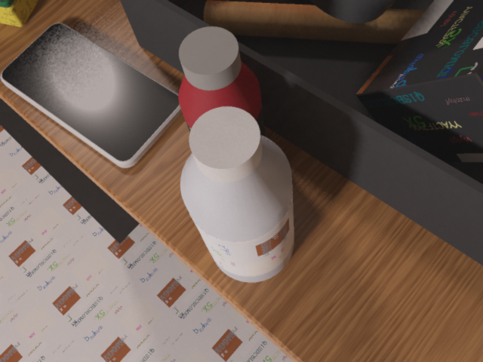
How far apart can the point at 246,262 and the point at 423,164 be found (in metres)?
0.108

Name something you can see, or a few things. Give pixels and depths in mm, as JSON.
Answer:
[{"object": "phone", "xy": [93, 93], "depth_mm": 394}]

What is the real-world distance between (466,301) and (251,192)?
16.7 cm

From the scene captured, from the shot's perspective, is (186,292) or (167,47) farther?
(186,292)

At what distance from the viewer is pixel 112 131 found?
1.239 feet

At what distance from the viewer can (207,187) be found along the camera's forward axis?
0.232 meters

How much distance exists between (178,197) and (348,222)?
11.6 centimetres

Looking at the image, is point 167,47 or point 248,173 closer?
point 248,173

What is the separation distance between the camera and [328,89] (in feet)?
1.248

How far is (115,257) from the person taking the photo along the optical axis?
128.8 cm

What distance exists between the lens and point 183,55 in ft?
0.847

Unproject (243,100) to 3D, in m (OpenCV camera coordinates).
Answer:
(0.001, -0.043, 0.276)

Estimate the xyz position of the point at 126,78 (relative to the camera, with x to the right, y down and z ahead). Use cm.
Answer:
(-8.8, -7.9, 39.7)

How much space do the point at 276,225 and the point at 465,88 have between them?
116mm

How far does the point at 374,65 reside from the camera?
38.5 centimetres

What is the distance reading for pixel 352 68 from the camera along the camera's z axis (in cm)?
38.6

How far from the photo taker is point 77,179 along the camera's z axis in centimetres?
101.0

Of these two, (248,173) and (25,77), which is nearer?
(248,173)
